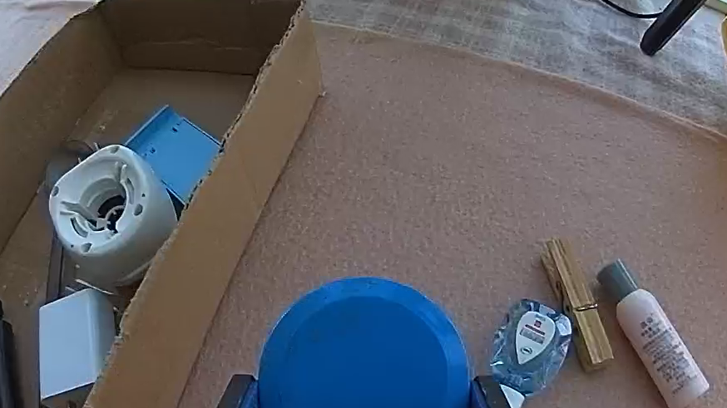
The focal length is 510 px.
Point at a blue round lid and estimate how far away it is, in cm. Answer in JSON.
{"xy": [366, 369], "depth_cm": 11.0}
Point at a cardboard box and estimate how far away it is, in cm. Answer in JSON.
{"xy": [227, 58], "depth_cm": 29.5}
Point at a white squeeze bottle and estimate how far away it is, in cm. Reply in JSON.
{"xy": [643, 321], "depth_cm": 18.9}
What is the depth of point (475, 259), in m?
0.230
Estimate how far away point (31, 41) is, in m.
0.381
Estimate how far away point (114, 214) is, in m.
0.221
